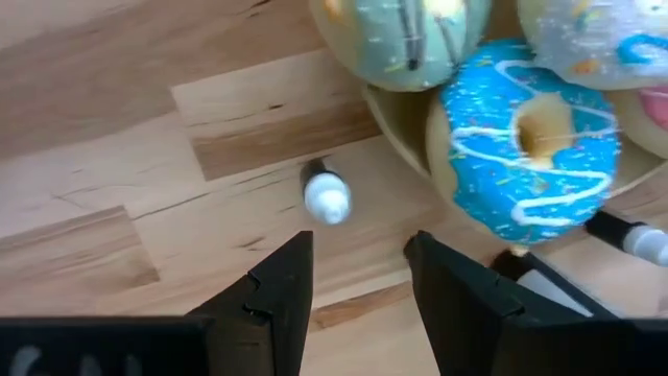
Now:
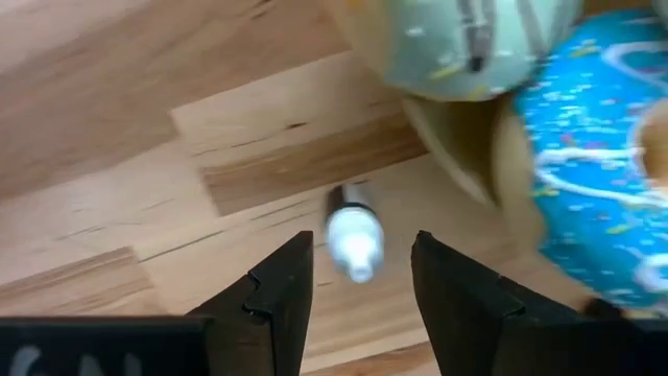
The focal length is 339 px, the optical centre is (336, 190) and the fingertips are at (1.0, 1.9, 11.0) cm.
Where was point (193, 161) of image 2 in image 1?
[185, 132]
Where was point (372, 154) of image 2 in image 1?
[335, 133]
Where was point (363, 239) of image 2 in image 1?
[336, 193]
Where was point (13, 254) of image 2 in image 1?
[10, 210]
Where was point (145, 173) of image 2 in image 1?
[142, 141]
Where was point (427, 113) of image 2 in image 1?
[379, 100]
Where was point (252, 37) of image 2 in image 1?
[245, 32]
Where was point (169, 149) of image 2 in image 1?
[165, 121]
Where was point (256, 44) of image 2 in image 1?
[248, 38]
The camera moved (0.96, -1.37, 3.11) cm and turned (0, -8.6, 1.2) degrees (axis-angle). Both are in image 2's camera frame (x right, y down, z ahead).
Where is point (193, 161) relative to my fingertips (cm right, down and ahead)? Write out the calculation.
Match in image 1: (185, 132)
Lens distortion: small
Without the rotation = (185, 132) rotated by (0, 8.6, -1.2) degrees = (241, 138)
Parallax in x = 241 - 193 = 48 px
Pixels from centre = 241 - 336 = -95 px
Depth = (focal length * move right - pixels from centre * move ahead) / parallax = (339 * 0.96 - (-95) * 3.11) / 48 = (325.44 - (-295.45)) / 48 = 620.89 / 48 = 12.9 cm
Right of the camera = (x - centre x) * depth / focal length = (193 - 336) * 12.9 / 339 = -5.4 cm
Down from the camera = (y - centre y) * depth / focal length = (161 - 190) * 12.9 / 339 = -1.1 cm
From the fingertips = (right, down, depth) - fingertips = (-5.4, -1.1, 12.9) - (1.0, 1.9, 11.0) = (-6.4, -3.0, 1.9) cm
Between the fingers? no
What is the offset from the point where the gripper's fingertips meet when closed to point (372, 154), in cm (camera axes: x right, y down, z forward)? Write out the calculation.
Match in image 1: (335, 133)
Lens distortion: small
Without the rotation = (335, 133) rotated by (0, 8.6, -1.2) degrees = (385, 132)
Parallax in y = 132 - 154 = -22 px
Pixels from centre = 132 - 190 = -58 px
Depth = (focal length * move down - pixels from centre * move ahead) / parallax = (339 * (-1.37) - (-58) * 3.11) / (-22) = (-464.43 - (-180.38)) / (-22) = -284.05 / (-22) = 12.9 cm
Right of the camera = (x - centre x) * depth / focal length = (372 - 336) * 12.9 / 339 = 1.4 cm
Down from the camera = (y - centre y) * depth / focal length = (154 - 190) * 12.9 / 339 = -1.4 cm
From the fingertips = (right, down, depth) - fingertips = (1.4, -1.4, 12.9) - (1.0, 1.9, 11.0) = (0.4, -3.3, 1.9) cm
Between the fingers? no
